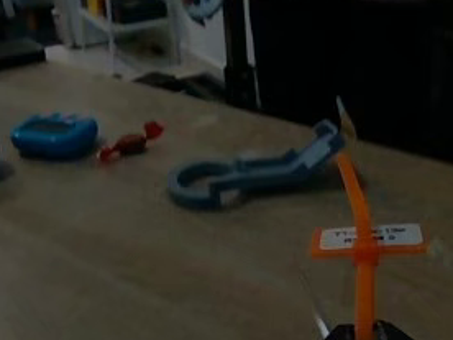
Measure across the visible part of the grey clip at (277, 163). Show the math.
Physical size ≈ 13.9 cm
Endpoints: (171, 197), (344, 143)
Size in the image = sqrt((344 - 171)^2 + (197 - 143)^2) = 181 px
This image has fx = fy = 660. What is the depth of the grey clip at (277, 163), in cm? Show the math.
Distance = focal length * physical size / size in the image = 660 * 13.9 / 181 = 50.7 cm
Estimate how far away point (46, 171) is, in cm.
57.1
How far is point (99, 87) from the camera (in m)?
0.76
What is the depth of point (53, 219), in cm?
49.8
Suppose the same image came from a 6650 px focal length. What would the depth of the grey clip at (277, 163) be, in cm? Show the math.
Distance = focal length * physical size / size in the image = 6650 * 13.9 / 181 = 510.7 cm
